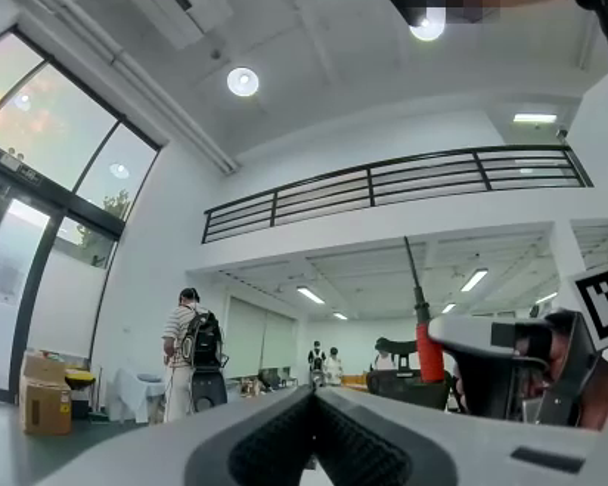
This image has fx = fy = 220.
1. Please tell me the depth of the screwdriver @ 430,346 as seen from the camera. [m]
0.18 m
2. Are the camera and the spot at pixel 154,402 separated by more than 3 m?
Nope
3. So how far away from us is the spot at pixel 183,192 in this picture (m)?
4.01 m
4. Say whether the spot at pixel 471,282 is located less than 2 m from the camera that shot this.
Nope
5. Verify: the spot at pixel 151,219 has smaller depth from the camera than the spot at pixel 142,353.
Nope
